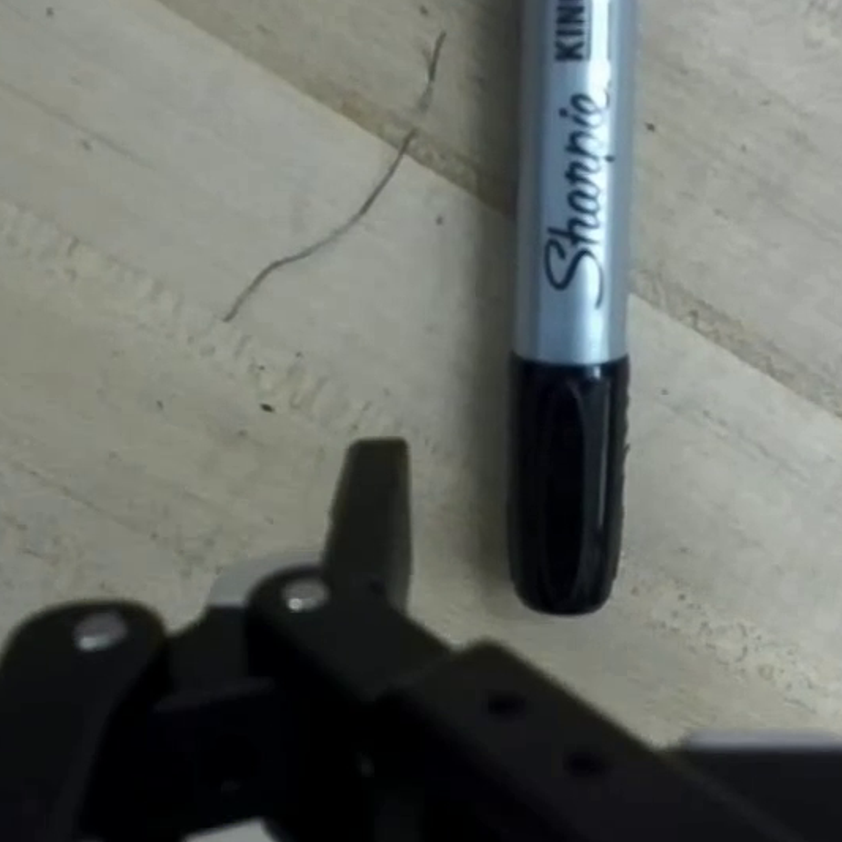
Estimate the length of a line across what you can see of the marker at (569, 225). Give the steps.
Physical span: about 1.9 cm
Edges: (516, 224), (625, 228)
Span in the image = sqrt((625 - 516)^2 + (228 - 224)^2) = 109 px
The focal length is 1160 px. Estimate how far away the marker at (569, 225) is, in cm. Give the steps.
Distance = focal length * physical span / span in the image = 1160 * 1.9 / 109 = 20.2 cm
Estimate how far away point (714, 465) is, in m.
0.235
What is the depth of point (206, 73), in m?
0.215
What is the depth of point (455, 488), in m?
0.233
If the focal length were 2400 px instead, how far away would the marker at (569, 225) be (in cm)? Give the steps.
Distance = focal length * physical span / span in the image = 2400 * 1.9 / 109 = 41.8 cm
